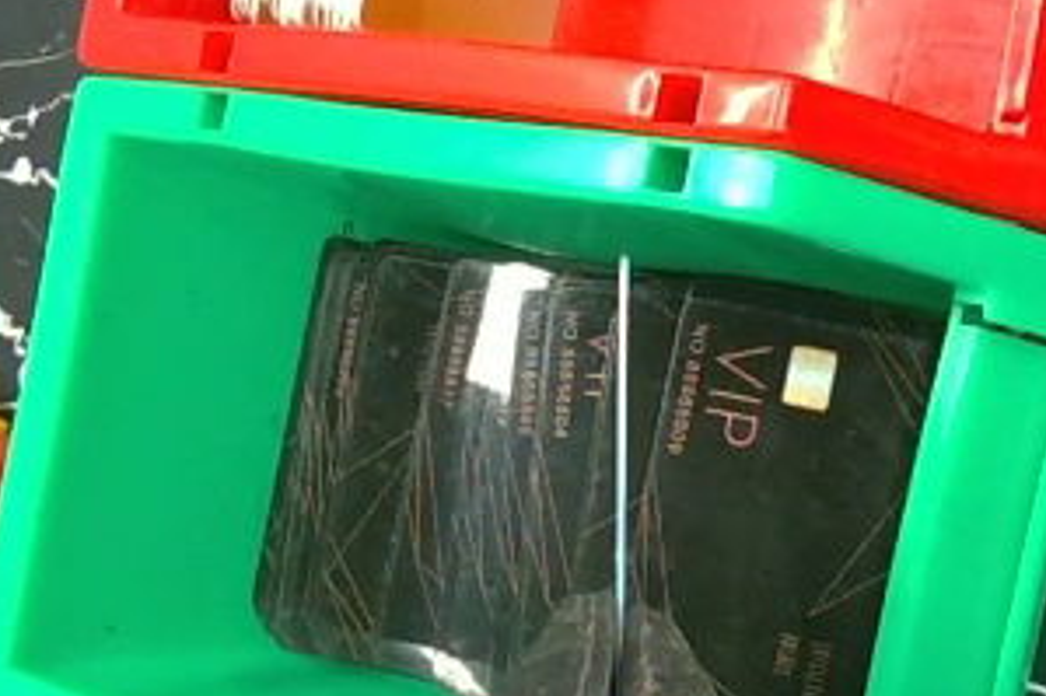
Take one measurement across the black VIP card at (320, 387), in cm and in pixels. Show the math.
Real size ~ 8.9 cm
Opposite edges: (277, 639), (346, 239)
Apparent size = sqrt((346 - 277)**2 + (639 - 239)**2) = 406 px
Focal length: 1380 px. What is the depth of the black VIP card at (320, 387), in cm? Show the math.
Distance from the camera = focal length * real size / apparent size = 1380 * 8.9 / 406 = 30.3 cm
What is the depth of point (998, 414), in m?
0.21
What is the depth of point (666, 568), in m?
0.27
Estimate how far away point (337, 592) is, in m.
0.29
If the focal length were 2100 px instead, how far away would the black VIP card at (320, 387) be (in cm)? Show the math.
Distance from the camera = focal length * real size / apparent size = 2100 * 8.9 / 406 = 46.0 cm
